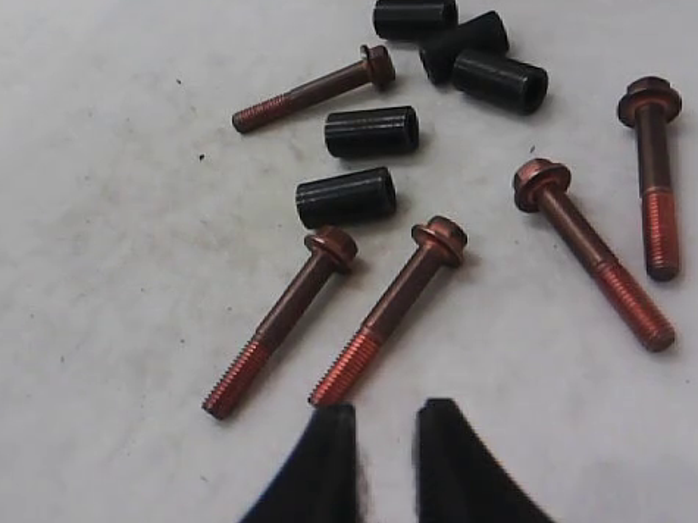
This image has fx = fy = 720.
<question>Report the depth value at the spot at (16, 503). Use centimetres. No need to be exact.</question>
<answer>about 23 cm</answer>
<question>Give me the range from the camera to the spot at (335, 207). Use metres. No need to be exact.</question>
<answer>about 0.24 m</answer>
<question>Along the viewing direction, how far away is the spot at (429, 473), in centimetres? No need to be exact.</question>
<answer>about 10 cm</answer>
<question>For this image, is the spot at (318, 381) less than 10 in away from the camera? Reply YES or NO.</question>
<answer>YES</answer>
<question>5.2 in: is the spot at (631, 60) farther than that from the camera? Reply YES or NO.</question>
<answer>YES</answer>
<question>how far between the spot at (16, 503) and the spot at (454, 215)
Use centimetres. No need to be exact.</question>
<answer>about 16 cm</answer>
